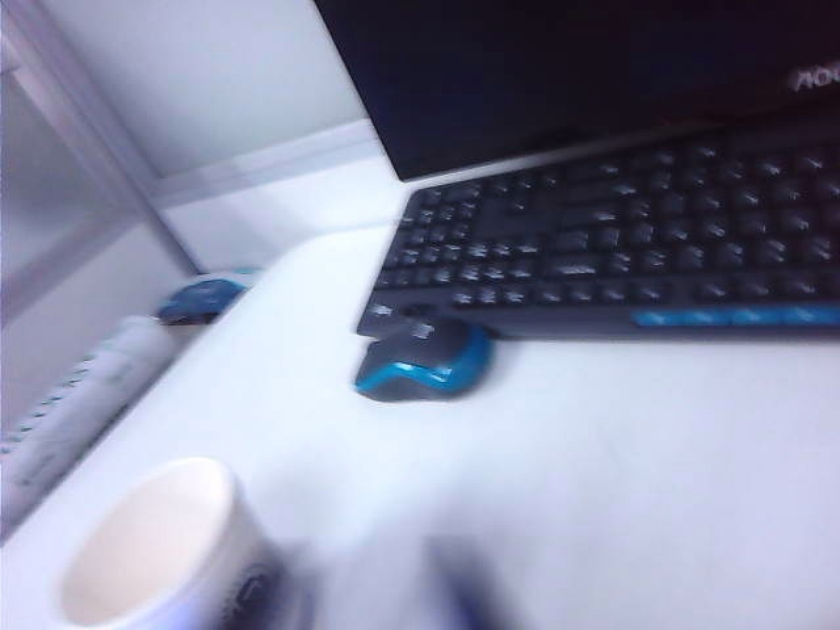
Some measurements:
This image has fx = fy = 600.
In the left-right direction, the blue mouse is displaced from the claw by 0.8 centimeters to the right.
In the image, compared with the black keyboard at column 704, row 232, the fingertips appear lower.
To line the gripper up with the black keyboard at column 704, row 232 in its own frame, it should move 15.3 centimeters to the right and 5.0 centimeters down.
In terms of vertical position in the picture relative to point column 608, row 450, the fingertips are further down.
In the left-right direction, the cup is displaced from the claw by 11.0 centimeters to the left.
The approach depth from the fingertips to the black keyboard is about 23.9 centimeters.
